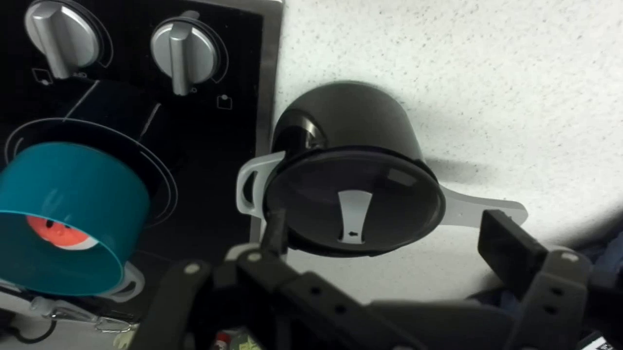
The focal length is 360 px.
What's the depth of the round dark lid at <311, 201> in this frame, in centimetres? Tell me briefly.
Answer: Depth: 21.6 centimetres.
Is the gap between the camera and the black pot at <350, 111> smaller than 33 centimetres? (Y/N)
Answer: Y
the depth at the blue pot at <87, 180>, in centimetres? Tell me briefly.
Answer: Maybe 26.6 centimetres.
